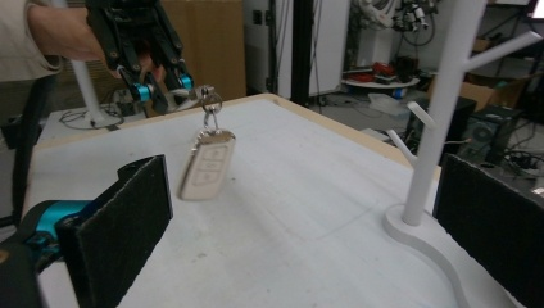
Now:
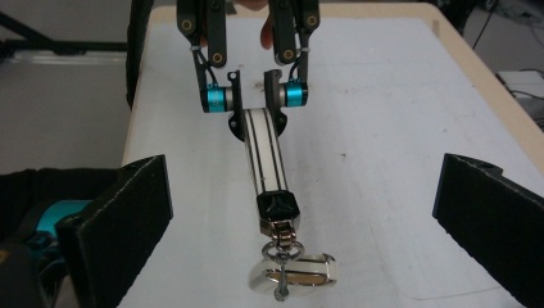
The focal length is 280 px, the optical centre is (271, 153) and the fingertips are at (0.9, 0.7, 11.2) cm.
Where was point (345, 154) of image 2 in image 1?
[234, 178]
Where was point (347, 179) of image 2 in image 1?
[240, 190]
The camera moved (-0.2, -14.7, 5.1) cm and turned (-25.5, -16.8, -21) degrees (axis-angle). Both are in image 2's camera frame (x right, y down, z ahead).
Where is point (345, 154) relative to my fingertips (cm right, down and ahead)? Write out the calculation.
In image 1: (234, 178)
Lens distortion: small
Without the rotation = (234, 178) rotated by (25.5, 16.8, 21) degrees = (334, 50)
Parallax in y = 50 - 154 = -104 px
Pixels from centre = 50 - 153 = -103 px
Depth = (focal length * move down - pixels from centre * move ahead) / parallax = (280 * (-14.7) - (-103) * 5.1) / (-104) = (-4116 - (-525.3)) / (-104) = -3590.7 / (-104) = 34.5 cm
Right of the camera = (x - centre x) * depth / focal length = (345 - 271) * 34.5 / 280 = 9.1 cm
Down from the camera = (y - centre y) * depth / focal length = (154 - 153) * 34.5 / 280 = 0.1 cm
Offset = (right, down, depth) - fingertips = (9.1, 0.1, 34.5) - (0.9, 0.7, 11.2) = (8.2, -0.6, 23.3) cm
Between the fingers? no
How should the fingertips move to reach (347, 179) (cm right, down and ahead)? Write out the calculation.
In image 1: (240, 190)
Lens distortion: small
Without the rotation = (240, 190) rotated by (25.5, 16.8, 21) degrees = (335, 65)
Parallax in y = 65 - 179 = -114 px
Pixels from centre = 65 - 153 = -88 px
Depth = (focal length * move down - pixels from centre * move ahead) / parallax = (280 * (-14.7) - (-88) * 5.1) / (-114) = (-4116 - (-448.8)) / (-114) = -3667.2 / (-114) = 32.2 cm
Right of the camera = (x - centre x) * depth / focal length = (347 - 271) * 32.2 / 280 = 8.7 cm
Down from the camera = (y - centre y) * depth / focal length = (179 - 153) * 32.2 / 280 = 3.0 cm
Offset = (right, down, depth) - fingertips = (8.7, 3.0, 32.2) - (0.9, 0.7, 11.2) = (7.8, 2.3, 21.0) cm
Between the fingers? no
